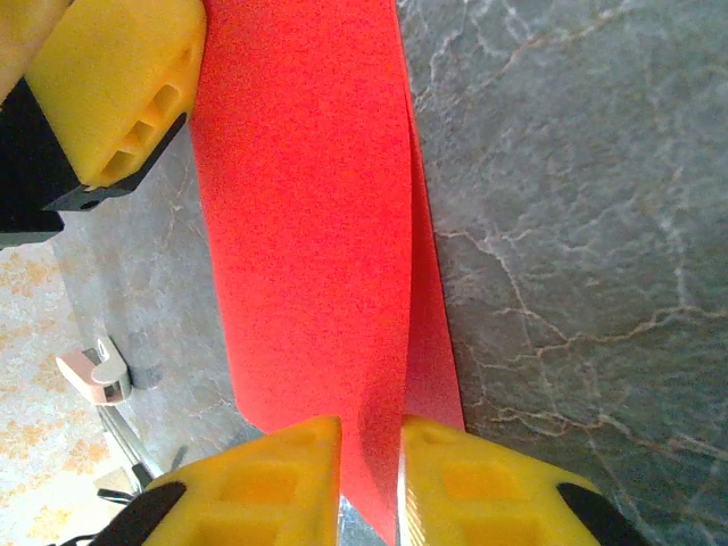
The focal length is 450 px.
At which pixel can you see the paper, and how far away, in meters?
(307, 228), 0.111 meters

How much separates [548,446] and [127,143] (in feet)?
0.439

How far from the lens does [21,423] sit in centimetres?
58.0

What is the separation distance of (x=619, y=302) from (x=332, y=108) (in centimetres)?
6.7

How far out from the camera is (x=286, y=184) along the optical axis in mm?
114

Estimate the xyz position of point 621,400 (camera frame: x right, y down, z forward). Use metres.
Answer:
(0.038, 0.020, 0.066)

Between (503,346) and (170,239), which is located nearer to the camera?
(503,346)

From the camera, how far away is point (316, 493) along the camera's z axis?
6.2 cm

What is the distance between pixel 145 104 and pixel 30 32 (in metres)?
0.039

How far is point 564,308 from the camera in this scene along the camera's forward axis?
6.9cm

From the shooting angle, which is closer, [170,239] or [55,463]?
[170,239]

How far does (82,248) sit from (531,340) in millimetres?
404

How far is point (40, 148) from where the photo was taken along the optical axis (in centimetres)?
12.7

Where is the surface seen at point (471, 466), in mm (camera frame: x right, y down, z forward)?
(16, 31, 70)

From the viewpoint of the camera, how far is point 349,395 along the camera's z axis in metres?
0.116

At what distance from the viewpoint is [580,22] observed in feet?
0.185

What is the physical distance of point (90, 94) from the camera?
12.2 cm

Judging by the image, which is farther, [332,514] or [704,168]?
[332,514]
